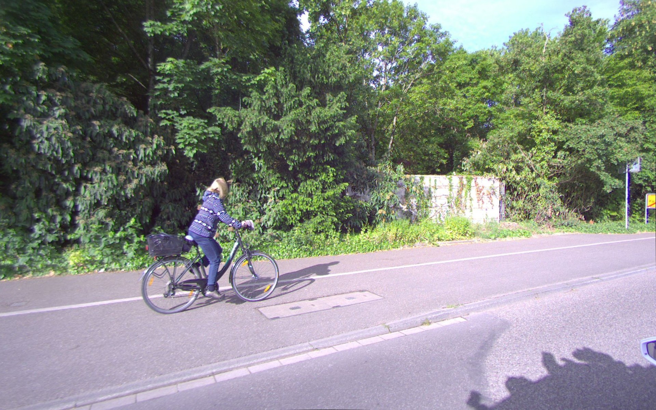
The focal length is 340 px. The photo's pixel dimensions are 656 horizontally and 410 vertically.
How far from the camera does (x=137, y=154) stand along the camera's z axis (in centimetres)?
724

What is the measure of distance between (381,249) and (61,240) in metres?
7.37

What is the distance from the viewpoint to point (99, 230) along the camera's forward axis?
6.80 metres

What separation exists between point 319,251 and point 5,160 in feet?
21.0

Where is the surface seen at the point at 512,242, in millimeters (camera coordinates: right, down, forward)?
(5757, 1065, 10660)

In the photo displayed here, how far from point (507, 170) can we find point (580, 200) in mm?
3849

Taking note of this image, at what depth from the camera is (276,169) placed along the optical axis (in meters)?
9.23

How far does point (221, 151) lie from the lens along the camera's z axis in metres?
11.5

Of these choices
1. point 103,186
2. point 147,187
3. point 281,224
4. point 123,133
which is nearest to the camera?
point 103,186

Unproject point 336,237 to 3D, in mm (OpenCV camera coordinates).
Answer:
(160, 801, 9280)

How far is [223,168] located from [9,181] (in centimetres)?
481

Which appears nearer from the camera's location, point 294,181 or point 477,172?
point 294,181

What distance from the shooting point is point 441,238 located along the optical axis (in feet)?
35.5

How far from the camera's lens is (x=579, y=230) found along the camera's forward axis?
13.9 meters

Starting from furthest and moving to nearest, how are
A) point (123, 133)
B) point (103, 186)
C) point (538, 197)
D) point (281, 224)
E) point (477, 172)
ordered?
point (477, 172)
point (538, 197)
point (281, 224)
point (123, 133)
point (103, 186)

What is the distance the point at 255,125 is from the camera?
7.58 m

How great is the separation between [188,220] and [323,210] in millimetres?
5026

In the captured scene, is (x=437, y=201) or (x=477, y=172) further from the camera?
(x=477, y=172)

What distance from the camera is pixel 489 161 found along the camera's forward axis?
2052 centimetres

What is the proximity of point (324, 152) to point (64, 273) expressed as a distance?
229 inches

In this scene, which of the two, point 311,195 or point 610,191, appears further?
point 610,191

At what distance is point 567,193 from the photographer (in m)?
18.0

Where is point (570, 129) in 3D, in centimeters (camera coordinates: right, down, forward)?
(1023, -320, 1435)
